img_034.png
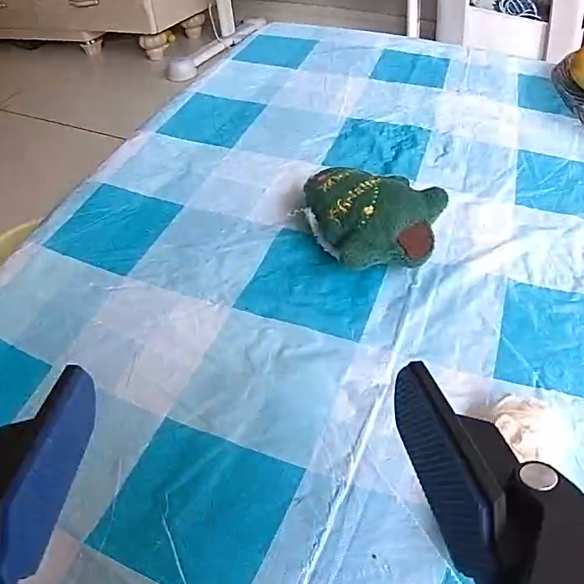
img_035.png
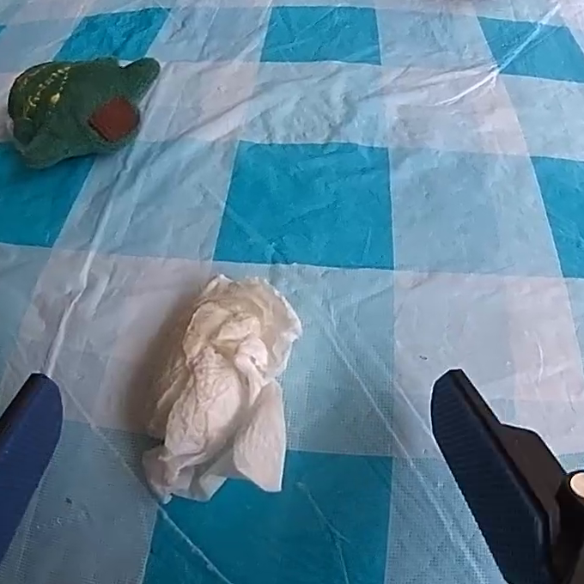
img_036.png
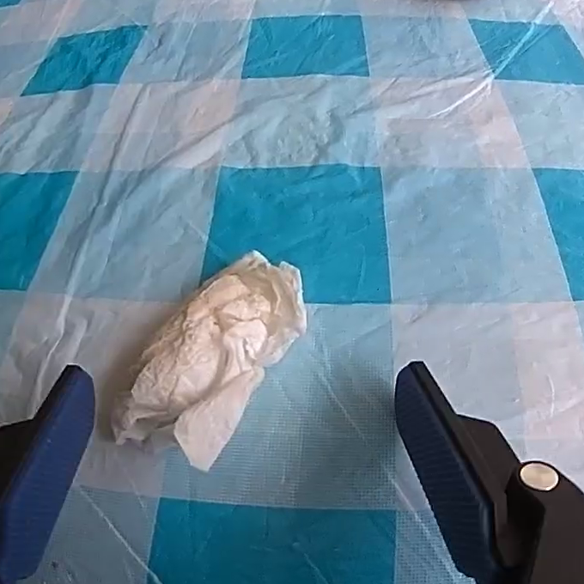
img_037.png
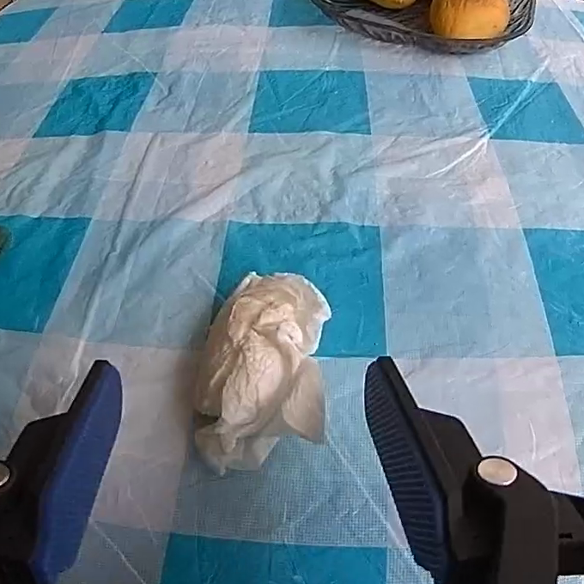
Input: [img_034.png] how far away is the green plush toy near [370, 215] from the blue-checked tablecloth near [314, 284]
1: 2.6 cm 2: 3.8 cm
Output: 2: 3.8 cm
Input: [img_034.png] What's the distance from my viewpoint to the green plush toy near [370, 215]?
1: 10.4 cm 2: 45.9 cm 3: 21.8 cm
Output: 3: 21.8 cm
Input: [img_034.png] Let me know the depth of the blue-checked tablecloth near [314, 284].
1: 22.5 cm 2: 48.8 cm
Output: 1: 22.5 cm
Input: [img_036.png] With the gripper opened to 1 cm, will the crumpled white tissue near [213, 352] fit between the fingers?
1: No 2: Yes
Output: 1: No
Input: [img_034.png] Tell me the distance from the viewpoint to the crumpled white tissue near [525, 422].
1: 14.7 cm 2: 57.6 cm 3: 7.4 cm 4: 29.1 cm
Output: 1: 14.7 cm
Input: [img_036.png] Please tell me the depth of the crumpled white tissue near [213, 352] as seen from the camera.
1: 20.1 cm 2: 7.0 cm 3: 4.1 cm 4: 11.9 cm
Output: 4: 11.9 cm
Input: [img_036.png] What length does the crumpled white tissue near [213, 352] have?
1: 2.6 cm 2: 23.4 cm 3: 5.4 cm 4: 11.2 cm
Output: 3: 5.4 cm
